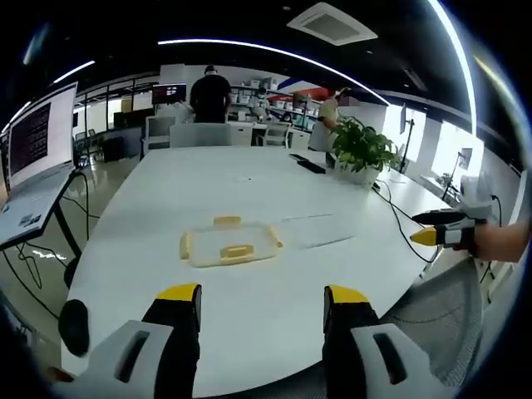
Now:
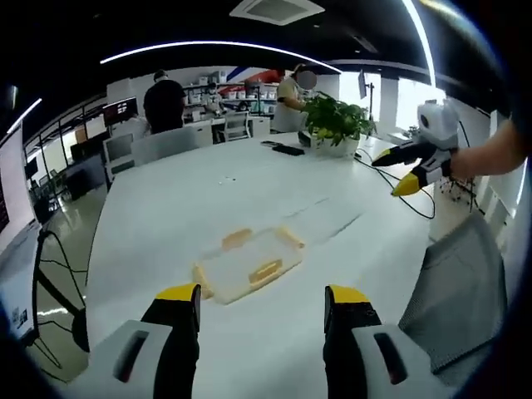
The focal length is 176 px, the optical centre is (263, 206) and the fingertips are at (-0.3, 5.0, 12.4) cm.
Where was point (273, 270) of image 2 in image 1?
[244, 253]
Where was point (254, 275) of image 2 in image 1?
[225, 251]
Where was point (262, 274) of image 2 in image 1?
[232, 253]
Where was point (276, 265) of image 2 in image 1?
[246, 249]
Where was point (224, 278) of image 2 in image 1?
[202, 249]
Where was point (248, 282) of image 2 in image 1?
[219, 255]
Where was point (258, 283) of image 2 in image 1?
[228, 260]
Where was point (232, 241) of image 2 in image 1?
[223, 224]
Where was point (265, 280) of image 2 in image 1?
[235, 259]
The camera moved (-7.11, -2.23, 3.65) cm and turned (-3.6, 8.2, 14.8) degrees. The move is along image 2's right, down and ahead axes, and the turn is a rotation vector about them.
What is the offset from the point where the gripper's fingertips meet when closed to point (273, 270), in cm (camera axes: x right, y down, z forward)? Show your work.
Match in image 1: (244, 253)
Lens distortion: small
Without the rotation = (244, 253) rotated by (3.6, -8.2, -14.8) degrees = (230, 249)
Shift in x = 230 - 273 = -43 px
Pixels from centre = 230 - 263 = -33 px
Depth = (focal length * move right - pixels from centre * move ahead) / shift = (176 * (-7.11) - (-33) * 3.65) / (-43) = (-1251.36 - (-120.45)) / (-43) = -1130.91 / (-43) = 26.3 cm
Right of the camera ≈ 1.7 cm
Down from the camera ≈ 10.1 cm
From the fingertips = (right, down, depth) - fingertips = (1.7, 10.1, 26.3) - (-0.3, 5.0, 12.4) = (2.0, 5.1, 13.9) cm
Between the fingers? no
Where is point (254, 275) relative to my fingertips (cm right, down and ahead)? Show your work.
Match in image 1: (225, 251)
Lens distortion: small
Without the rotation = (225, 251) rotated by (3.6, -8.2, -14.8) degrees = (211, 253)
Shift in x = 211 - 254 = -43 px
Pixels from centre = 211 - 263 = -52 px
Depth = (focal length * move right - pixels from centre * move ahead) / shift = (176 * (-7.11) - (-52) * 3.65) / (-43) = (-1251.36 - (-189.8)) / (-43) = -1061.56 / (-43) = 24.7 cm
Right of the camera ≈ -1.3 cm
Down from the camera ≈ 10.3 cm
From the fingertips = (right, down, depth) - fingertips = (-1.3, 10.3, 24.7) - (-0.3, 5.0, 12.4) = (-1.0, 5.3, 12.3) cm
Between the fingers? no
